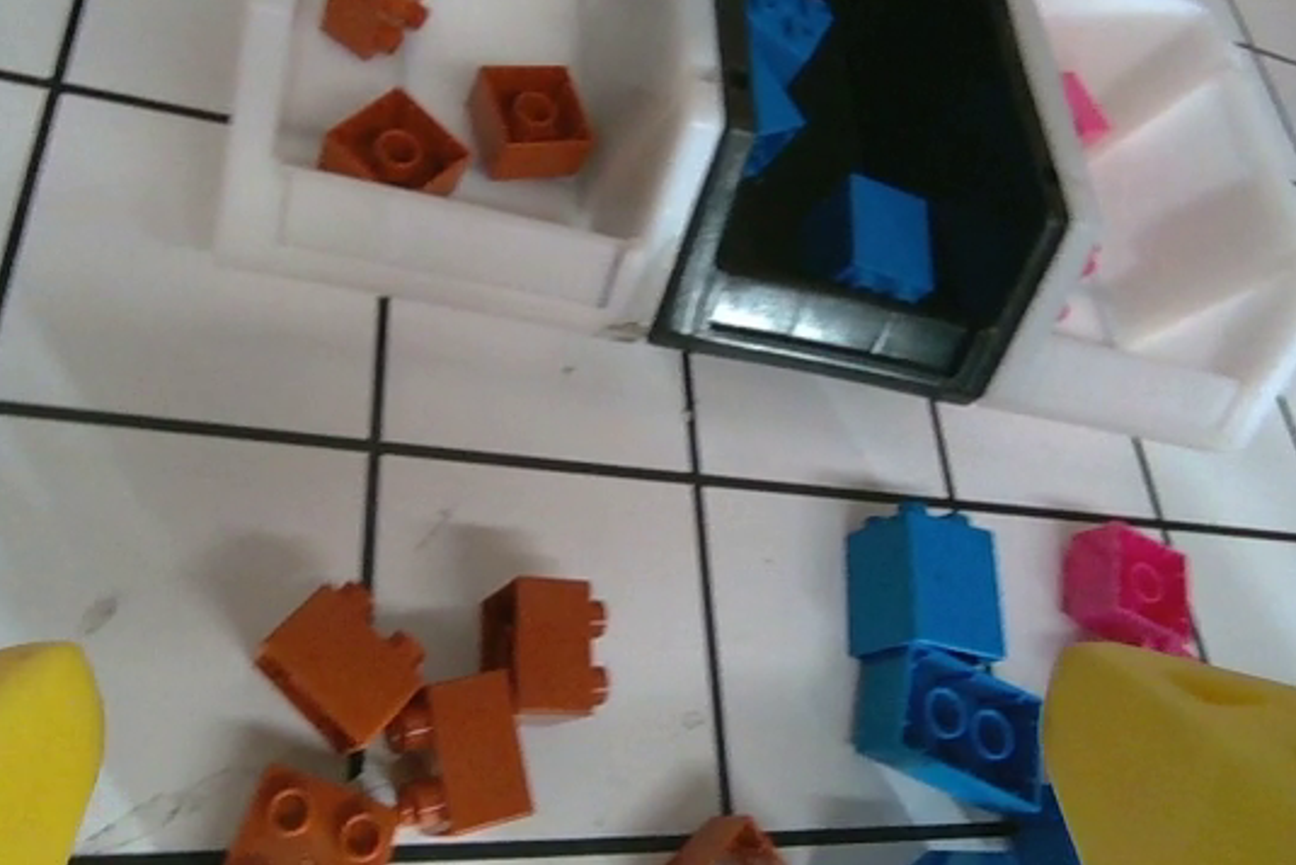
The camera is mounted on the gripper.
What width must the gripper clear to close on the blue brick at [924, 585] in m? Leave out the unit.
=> 0.043
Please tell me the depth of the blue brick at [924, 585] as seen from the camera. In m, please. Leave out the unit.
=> 0.271
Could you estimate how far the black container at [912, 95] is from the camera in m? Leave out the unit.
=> 0.358
